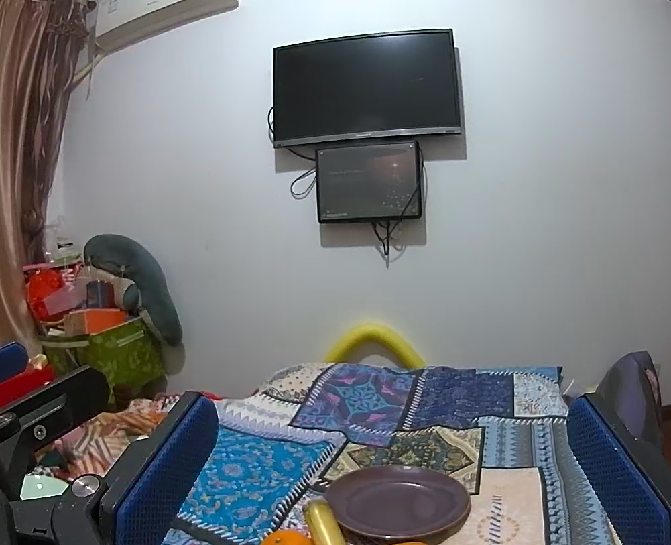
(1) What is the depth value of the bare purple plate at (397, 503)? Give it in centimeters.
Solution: 49.6 cm
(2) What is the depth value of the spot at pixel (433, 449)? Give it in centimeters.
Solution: 63.0 cm
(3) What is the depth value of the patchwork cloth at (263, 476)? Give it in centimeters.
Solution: 57.6 cm
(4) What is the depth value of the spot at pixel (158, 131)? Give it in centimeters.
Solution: 175.3 cm
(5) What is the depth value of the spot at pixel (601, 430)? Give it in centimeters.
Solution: 8.6 cm
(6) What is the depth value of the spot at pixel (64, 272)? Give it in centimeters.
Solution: 172.3 cm
